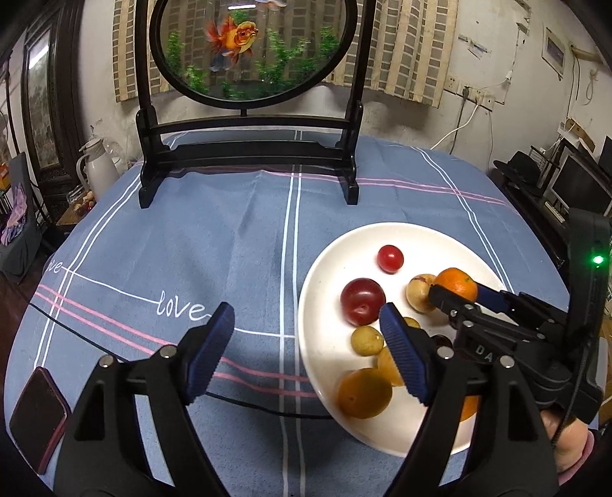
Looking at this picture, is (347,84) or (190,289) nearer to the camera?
(190,289)

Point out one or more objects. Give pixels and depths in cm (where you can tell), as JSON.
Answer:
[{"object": "small yellow-green round fruit", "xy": [367, 340], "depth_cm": 16.9}, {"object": "desk", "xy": [230, 249], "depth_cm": 25.6}, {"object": "black cable", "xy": [268, 411]}]

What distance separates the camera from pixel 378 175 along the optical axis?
39.9 cm

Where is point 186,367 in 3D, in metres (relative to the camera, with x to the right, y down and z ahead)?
(-0.041, 0.043, 0.065)

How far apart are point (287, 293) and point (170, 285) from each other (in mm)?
122

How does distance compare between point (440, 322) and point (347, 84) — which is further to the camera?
point (347, 84)

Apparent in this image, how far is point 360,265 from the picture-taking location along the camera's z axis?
0.245 meters

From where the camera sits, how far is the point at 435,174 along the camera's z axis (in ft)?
1.373

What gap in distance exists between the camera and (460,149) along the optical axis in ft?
3.063

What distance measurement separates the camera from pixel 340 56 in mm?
249

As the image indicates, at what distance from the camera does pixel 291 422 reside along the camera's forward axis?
0.471 feet

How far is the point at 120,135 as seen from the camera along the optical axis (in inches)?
33.76

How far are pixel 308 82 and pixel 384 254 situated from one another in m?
0.255

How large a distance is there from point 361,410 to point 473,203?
0.416 meters

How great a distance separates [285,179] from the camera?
37.6cm

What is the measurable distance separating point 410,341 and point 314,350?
0.101 metres

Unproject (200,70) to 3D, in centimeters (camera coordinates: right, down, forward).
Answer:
(-15.3, -24.9, 24.7)

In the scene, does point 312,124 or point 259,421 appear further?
point 312,124
